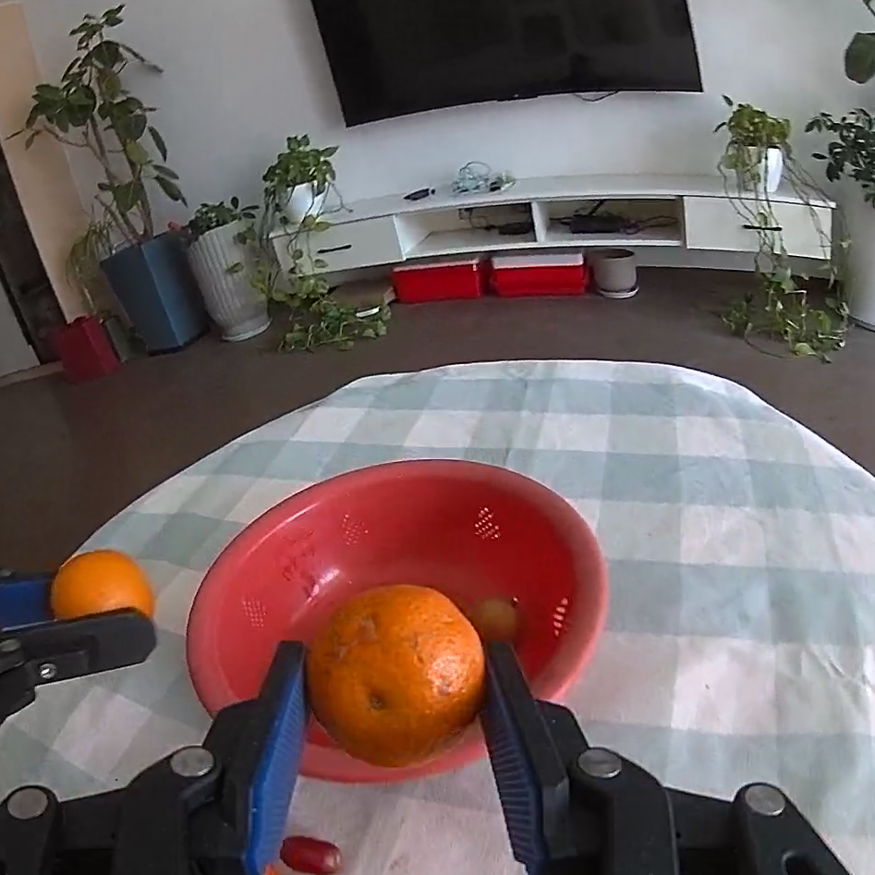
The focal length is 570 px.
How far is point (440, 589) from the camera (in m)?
0.32
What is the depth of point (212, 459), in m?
0.51
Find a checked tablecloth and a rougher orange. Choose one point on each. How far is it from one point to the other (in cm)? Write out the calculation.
Checked tablecloth: at (759, 573), depth ≈ 27.3 cm
Rougher orange: at (394, 674), depth ≈ 10.2 cm
Offset in the image plane ≈ 20.9 cm
Depth offset = 27.3 - 10.2 = 17.1 cm
Total distance = sqrt(offset in the image plane^2 + depth offset^2) = sqrt(20.9^2 + 17.1^2) = 27.0 cm
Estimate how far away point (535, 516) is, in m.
0.28
